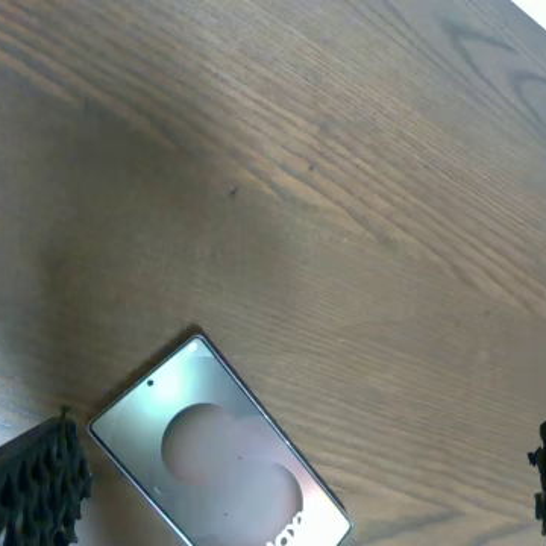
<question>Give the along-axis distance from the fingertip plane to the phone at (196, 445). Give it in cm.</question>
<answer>14.4</answer>
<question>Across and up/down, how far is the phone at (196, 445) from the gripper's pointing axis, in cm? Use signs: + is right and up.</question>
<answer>(-7.4, -14.6)</answer>
